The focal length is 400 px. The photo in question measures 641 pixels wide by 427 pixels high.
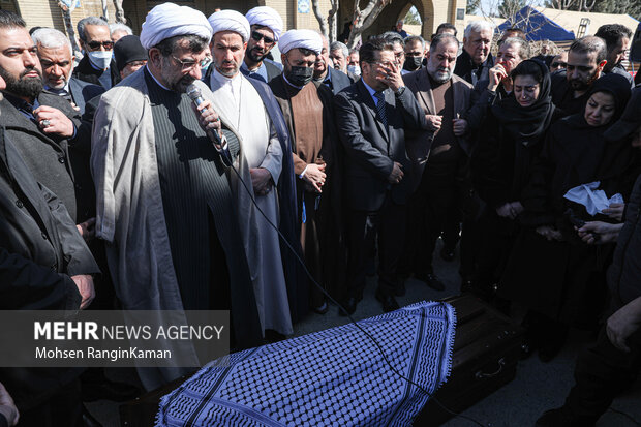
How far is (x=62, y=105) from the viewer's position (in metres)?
2.33

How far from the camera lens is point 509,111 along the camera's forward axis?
2900 mm

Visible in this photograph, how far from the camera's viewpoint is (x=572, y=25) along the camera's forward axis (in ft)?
64.5

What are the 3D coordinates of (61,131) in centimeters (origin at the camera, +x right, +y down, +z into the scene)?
(-135, -43, 210)

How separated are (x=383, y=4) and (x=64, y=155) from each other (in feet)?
34.8

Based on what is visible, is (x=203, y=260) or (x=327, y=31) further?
(x=327, y=31)

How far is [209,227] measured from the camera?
8.08 feet

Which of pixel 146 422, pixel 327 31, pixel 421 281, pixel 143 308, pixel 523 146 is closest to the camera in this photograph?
pixel 146 422

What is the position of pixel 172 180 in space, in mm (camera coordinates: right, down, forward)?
(-835, -186, 2271)

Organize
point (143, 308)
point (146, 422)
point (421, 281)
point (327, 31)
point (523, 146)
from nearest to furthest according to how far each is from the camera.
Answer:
point (146, 422), point (143, 308), point (523, 146), point (421, 281), point (327, 31)

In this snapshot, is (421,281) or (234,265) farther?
(421,281)

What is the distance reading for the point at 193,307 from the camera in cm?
245

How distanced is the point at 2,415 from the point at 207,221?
4.36ft

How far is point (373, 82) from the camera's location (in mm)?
3100

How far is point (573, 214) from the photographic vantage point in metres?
2.59

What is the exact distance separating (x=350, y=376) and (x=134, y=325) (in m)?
1.28

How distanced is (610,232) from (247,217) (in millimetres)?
2209

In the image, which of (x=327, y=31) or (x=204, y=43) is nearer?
(x=204, y=43)

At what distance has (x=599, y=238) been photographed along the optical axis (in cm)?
245

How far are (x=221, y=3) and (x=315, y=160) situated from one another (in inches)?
623

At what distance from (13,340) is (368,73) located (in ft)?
8.83

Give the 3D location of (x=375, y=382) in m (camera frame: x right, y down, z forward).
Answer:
(0.28, 0.85, 2.03)

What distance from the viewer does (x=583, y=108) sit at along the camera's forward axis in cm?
285
